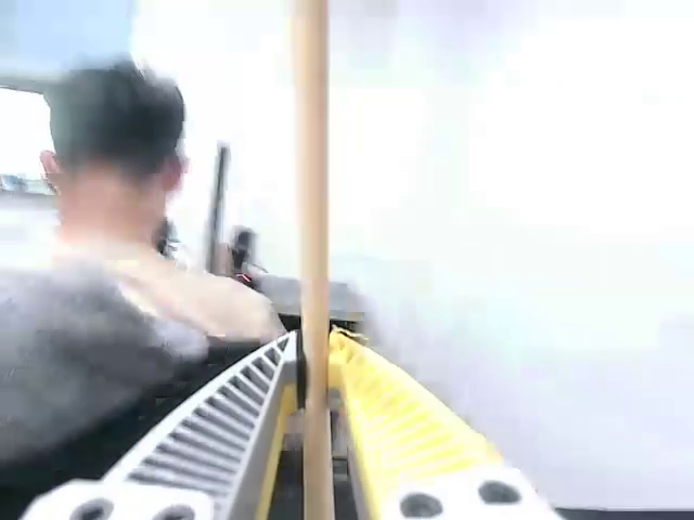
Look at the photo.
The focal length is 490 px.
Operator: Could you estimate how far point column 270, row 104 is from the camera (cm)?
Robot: 204
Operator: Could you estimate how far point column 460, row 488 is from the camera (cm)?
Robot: 7
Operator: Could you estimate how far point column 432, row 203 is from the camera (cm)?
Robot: 150
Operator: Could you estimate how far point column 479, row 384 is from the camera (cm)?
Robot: 127
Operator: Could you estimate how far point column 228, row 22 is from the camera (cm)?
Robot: 212
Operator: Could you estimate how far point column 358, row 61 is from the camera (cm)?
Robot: 184
